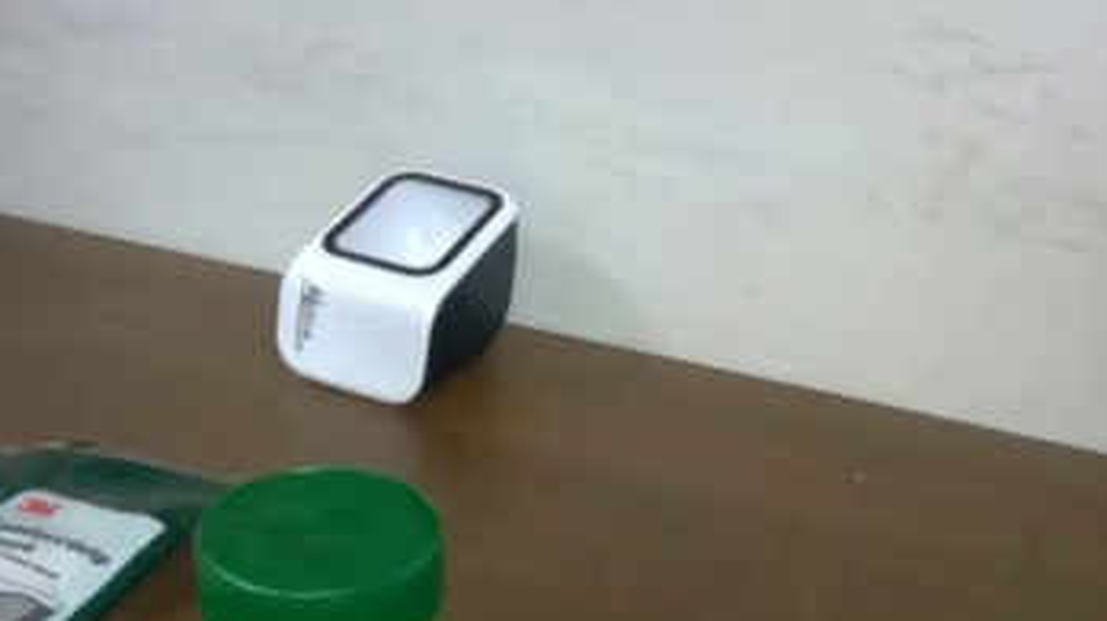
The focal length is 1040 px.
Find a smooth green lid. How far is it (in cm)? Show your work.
Pixel: (318, 545)
Endpoints: (199, 566), (439, 566)
Size in pixels = 439 − 199 = 240 px
Real size ≈ 6.1 cm
Distance from the camera = focal length × real size ÷ size in pixels = 1040 × 6.1 ÷ 240 = 26.4 cm
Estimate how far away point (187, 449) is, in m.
0.472
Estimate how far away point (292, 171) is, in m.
0.642
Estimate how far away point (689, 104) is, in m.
0.565
